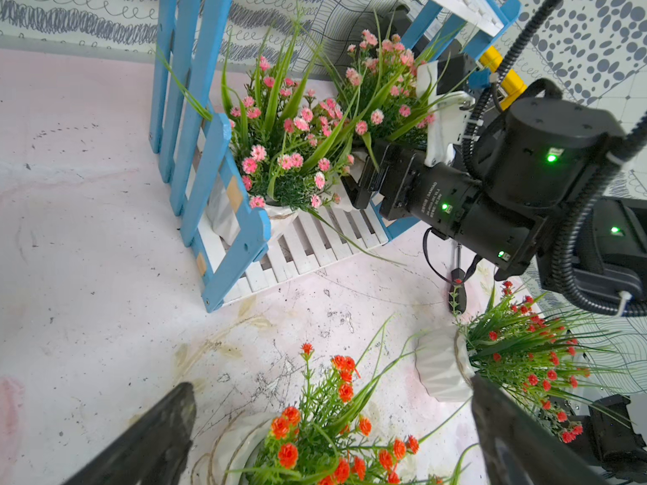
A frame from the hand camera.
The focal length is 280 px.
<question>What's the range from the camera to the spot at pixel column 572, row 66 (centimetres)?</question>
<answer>approx. 52.6 centimetres</answer>
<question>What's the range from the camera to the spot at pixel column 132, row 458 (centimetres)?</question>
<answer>approx. 6.9 centimetres</answer>
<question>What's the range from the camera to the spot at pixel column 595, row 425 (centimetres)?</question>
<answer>approx. 37.7 centimetres</answer>
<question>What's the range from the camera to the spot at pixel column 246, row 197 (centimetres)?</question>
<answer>approx. 19.7 centimetres</answer>
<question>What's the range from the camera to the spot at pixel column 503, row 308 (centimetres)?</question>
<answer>approx. 31.6 centimetres</answer>
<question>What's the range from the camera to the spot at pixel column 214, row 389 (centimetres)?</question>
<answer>approx. 27.0 centimetres</answer>
